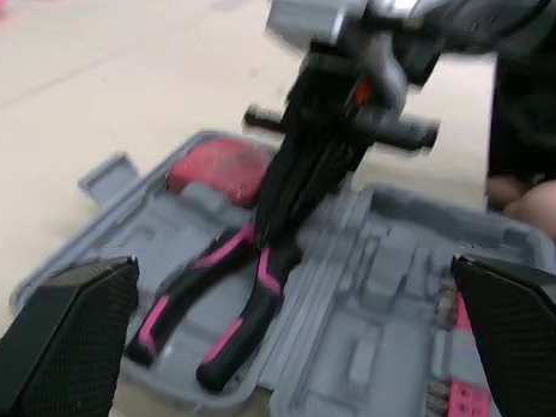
checking depth order, the surface at 224,363 or the surface at 325,61 nearer the camera?
A. the surface at 224,363
B. the surface at 325,61
A
Less than 16 cm from the camera: is that where the surface at 529,328 is?
A. No
B. Yes
B
Which is closer: the surface at 322,64, the surface at 246,415?
A. the surface at 246,415
B. the surface at 322,64
A
Order the surface at 356,67 and the surface at 106,168 by distance to the camera: which is closest?
A. the surface at 356,67
B. the surface at 106,168
A
Taking depth into account, what's the distance between the surface at 106,168 and the surface at 224,363?
A. 2.0 cm
B. 3.9 cm
C. 14.8 cm
D. 7.6 cm
C
